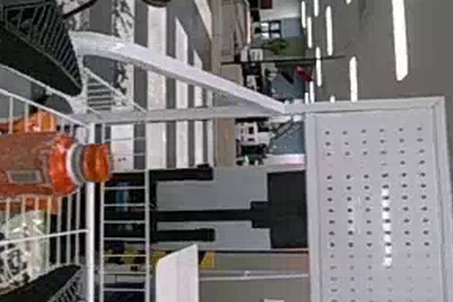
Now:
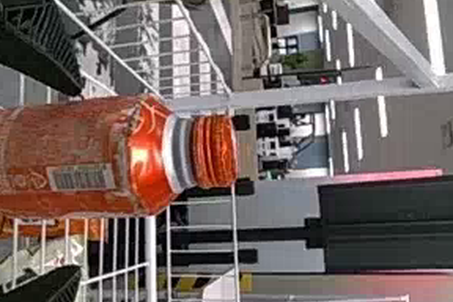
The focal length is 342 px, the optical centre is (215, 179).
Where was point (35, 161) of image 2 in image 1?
[0, 166]
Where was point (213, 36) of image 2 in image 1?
[191, 21]
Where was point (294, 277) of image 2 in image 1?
[252, 254]
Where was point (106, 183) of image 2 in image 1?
[37, 179]
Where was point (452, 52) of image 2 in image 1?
[414, 49]
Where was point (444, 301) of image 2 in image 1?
hidden
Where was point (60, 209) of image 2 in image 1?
[15, 192]
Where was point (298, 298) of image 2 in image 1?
[252, 272]
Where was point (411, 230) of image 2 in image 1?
hidden
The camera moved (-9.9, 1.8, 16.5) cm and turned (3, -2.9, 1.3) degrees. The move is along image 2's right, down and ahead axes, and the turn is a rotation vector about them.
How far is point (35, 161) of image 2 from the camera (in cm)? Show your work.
In image 1: (0, 166)
Lens distortion: small
Corrected for the turn = (0, 166) rotated by (-3, 2.9, -1.3) degrees = (23, 189)
Parallax in y = 189 − 161 = 28 px
Pixels from centre = 189 − 179 = 10 px
Depth = (focal length × move down − pixels from centre × move ahead) ÷ parallax = (342 × 1.8 − 10 × 16.5) ÷ 28 = (615.6 − 165) ÷ 28 = 450.6 ÷ 28 = 16.1 cm
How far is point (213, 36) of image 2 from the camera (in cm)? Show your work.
In image 1: (191, 21)
Lens distortion: small
Corrected for the turn = (191, 21) rotated by (-3, 2.9, -1.3) degrees = (205, 43)
Parallax in x = 205 − 213 = -8 px, too small to triangulate
Depth by eye ≈ 480.5 cm
